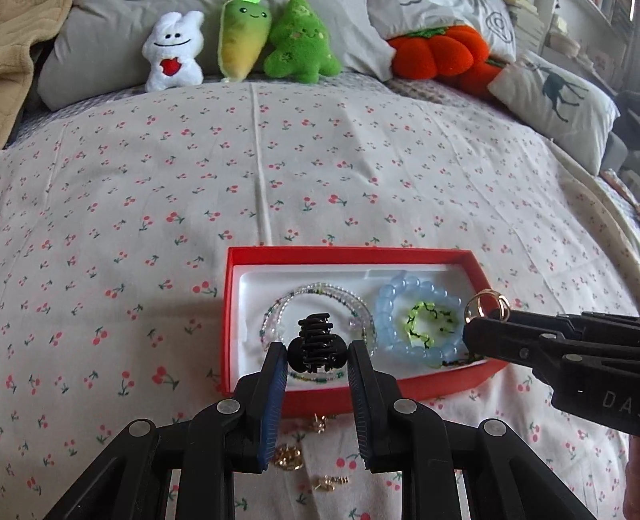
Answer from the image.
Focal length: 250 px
Q1. Is the distance from the camera to the green plush at x=300, y=43 smaller than the distance from the camera to the spot at x=382, y=492? Format: JSON
A1. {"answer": false}

Q2. Checking: how far is the white plush at x=172, y=52 from the spot at x=486, y=89? I need it in cm. Format: JSON
A2. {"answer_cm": 80.0}

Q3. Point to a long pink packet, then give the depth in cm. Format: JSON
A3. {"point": null, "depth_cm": null}

Q4. Is the spot at x=215, y=228 nearer to the camera than the spot at x=288, y=398, or the other way round? Format: JSON
A4. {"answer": "spot at x=288, y=398"}

Q5. Give the depth of the yellow-green plush at x=239, y=36 relative to the camera. I need it in cm. Format: JSON
A5. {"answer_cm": 41.6}

